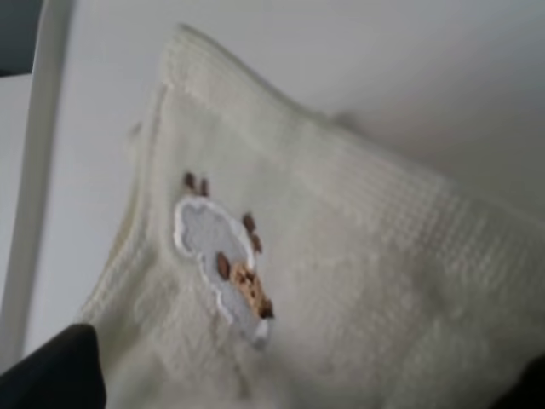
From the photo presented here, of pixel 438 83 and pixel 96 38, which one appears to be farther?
pixel 96 38

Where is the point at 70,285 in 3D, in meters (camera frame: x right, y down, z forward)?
(-0.112, 0.043, 0.289)

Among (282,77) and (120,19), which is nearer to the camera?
(282,77)

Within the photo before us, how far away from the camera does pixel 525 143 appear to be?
136mm

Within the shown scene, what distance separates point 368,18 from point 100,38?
0.176 metres

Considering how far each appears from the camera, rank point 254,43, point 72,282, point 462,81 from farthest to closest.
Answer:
point 72,282, point 254,43, point 462,81

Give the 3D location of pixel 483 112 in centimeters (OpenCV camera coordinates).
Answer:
(5.9, -2.7, 14.3)

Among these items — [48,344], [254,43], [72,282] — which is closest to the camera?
[48,344]

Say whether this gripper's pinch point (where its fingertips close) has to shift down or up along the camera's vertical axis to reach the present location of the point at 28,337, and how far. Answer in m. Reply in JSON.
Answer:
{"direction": "down", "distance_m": 0.046}

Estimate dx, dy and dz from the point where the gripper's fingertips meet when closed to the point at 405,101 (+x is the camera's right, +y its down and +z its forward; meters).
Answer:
(0.037, -0.064, 0.040)

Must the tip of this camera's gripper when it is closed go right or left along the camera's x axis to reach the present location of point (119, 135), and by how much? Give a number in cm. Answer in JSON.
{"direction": "left", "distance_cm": 8.3}

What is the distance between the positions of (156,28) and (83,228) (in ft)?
0.375

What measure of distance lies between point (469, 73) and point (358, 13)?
46mm

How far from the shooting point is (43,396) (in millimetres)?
93

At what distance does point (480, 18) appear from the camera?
145mm

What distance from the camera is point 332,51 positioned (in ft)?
0.589

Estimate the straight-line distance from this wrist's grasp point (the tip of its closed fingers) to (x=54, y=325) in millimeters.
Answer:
221

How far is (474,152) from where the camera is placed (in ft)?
0.474

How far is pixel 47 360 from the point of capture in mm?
98

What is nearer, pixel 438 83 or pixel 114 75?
pixel 438 83

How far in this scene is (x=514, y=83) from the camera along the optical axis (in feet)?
0.454

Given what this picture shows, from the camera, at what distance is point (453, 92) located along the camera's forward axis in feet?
0.490

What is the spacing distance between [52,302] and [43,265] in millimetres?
24

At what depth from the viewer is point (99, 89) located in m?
0.285

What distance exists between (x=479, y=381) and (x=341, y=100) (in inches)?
4.03

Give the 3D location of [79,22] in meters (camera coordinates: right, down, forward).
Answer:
(-0.112, -0.109, 0.304)

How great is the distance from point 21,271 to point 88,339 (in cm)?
23.8
